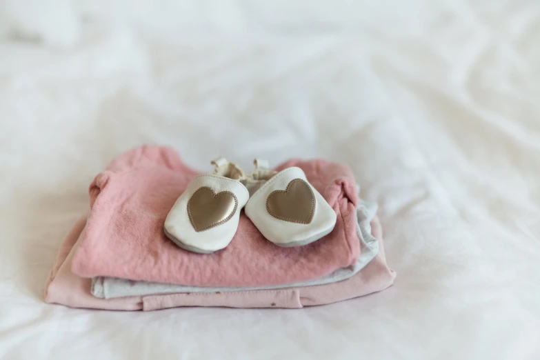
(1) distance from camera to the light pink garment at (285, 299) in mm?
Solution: The photo places the light pink garment at (285, 299) at a depth of 532 millimeters.
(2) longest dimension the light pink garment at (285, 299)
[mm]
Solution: The longest side of the light pink garment at (285, 299) is approximately 259 millimeters.
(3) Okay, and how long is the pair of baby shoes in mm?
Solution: The estimated length of the pair of baby shoes is 125 millimeters.
